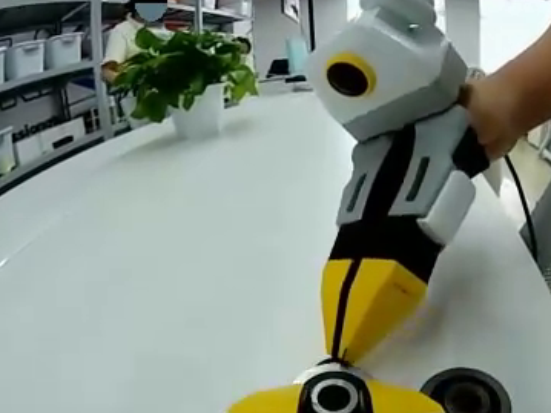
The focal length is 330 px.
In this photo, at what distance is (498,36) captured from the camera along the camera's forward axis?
4.08 m

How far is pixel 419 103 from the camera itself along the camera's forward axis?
0.14 metres

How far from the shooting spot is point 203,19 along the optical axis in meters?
3.62

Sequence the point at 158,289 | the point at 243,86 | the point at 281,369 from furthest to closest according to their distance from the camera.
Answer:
the point at 243,86 → the point at 158,289 → the point at 281,369

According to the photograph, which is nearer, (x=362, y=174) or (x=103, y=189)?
(x=362, y=174)

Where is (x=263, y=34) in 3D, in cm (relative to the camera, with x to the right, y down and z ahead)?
(-36.6, -309.9, 532.2)

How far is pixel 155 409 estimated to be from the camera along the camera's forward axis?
0.439ft

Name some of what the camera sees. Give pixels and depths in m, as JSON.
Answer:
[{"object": "wheel", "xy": [335, 404], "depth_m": 0.110}, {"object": "potted plant", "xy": [178, 71], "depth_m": 0.696}]

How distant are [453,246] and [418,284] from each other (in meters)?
0.13

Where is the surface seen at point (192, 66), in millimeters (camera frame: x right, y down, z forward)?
(-206, -323, 695)

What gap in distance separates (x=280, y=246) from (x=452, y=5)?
6.07 metres

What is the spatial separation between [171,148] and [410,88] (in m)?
0.67

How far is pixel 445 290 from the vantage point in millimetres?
184

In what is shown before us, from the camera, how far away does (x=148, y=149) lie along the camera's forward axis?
2.538ft

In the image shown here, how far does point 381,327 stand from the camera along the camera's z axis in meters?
0.13

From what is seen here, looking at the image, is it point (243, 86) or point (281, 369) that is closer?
point (281, 369)

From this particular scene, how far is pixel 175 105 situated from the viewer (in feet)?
2.41

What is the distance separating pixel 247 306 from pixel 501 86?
24.0cm
